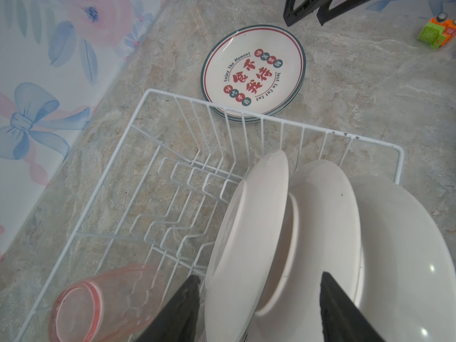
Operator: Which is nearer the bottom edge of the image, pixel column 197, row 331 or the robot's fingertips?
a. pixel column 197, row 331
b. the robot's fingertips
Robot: a.
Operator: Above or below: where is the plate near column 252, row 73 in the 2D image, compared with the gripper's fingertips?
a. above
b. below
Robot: a.
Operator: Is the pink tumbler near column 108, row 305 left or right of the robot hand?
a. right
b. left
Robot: b.
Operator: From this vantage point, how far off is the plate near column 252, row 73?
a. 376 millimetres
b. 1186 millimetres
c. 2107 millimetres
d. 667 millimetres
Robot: a.
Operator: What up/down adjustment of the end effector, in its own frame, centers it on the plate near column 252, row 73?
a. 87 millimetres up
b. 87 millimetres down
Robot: a.
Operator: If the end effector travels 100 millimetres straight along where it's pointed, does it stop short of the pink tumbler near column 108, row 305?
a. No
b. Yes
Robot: a.
